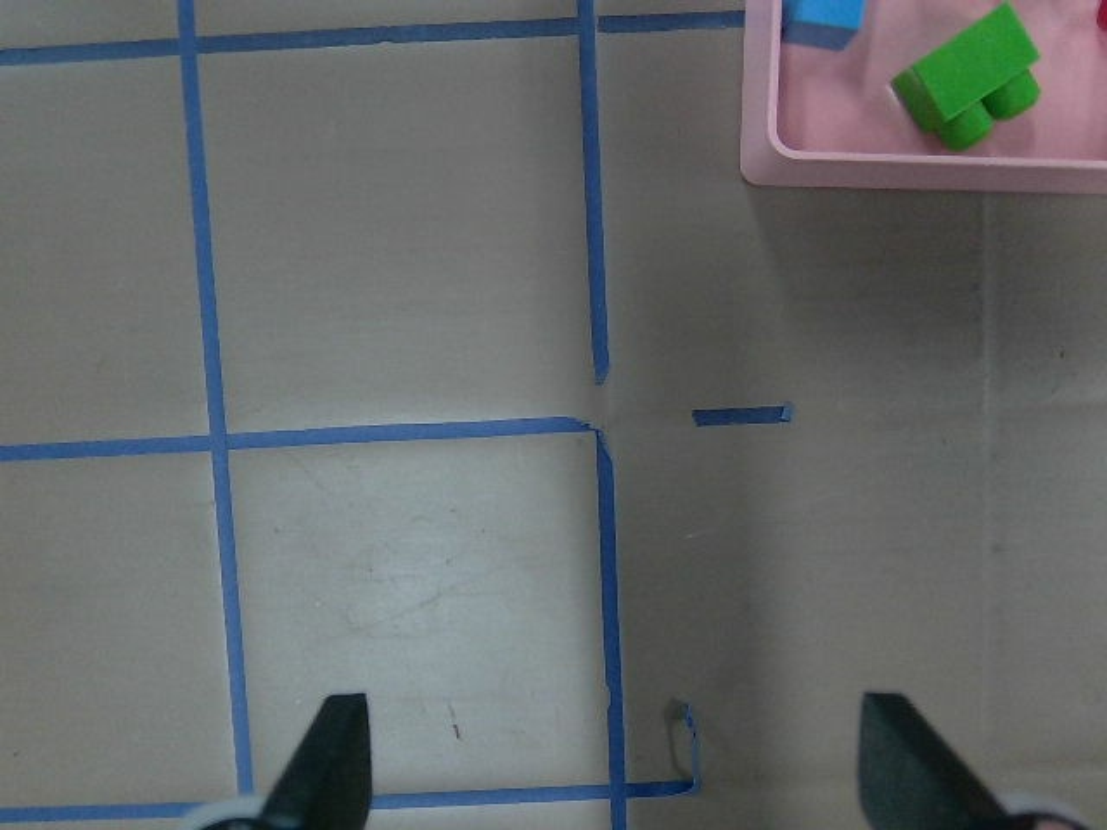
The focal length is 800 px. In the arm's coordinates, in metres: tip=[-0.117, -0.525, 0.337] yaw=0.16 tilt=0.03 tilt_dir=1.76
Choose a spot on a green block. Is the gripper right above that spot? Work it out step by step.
Green block: pixel (969, 73)
Spot straight below the gripper: (579, 470)
Offset right in the image ~ 0.221 m
Offset up in the image ~ 0.227 m
Image right, in the arm's axes = (cos(yaw), sin(yaw)) = (cos(0.16), sin(0.16)) = (0.987, 0.159)
Image up, in the arm's axes = (-sin(yaw), cos(yaw)) = (-0.159, 0.987)
Move = offset right * image right + offset up * image up = 0.221 * (0.987, 0.159) + 0.227 * (-0.159, 0.987) = (0.182, 0.259) m
New position = tip + move = (-0.117, -0.525) + (0.182, 0.259) = (0.065, -0.266) m
Length of the move = sqrt(0.182**2 + 0.259**2) = 0.317 m
Lined up (within 0.02 m)? 0.317 >= 0.02, so no
